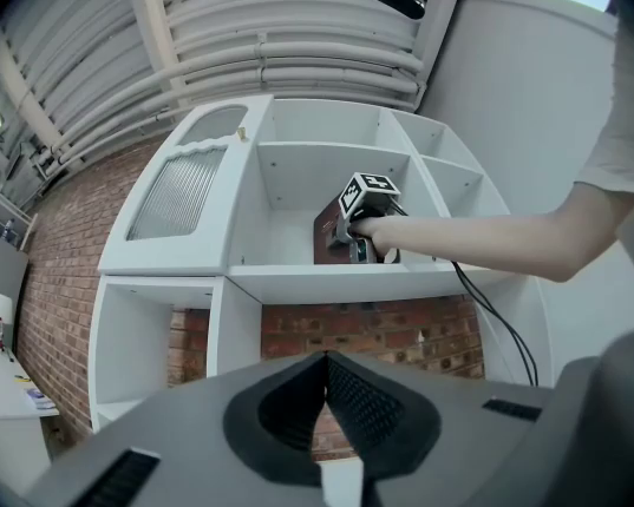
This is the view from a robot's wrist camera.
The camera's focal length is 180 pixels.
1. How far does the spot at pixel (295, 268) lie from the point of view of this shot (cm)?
25.8 cm.
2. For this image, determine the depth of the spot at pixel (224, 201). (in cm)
27.5 cm.
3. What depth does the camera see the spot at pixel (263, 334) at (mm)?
490 mm.
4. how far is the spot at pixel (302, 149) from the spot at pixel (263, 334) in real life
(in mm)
515 mm.
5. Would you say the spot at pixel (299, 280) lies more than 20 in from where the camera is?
No.
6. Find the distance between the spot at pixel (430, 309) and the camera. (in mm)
537 mm.
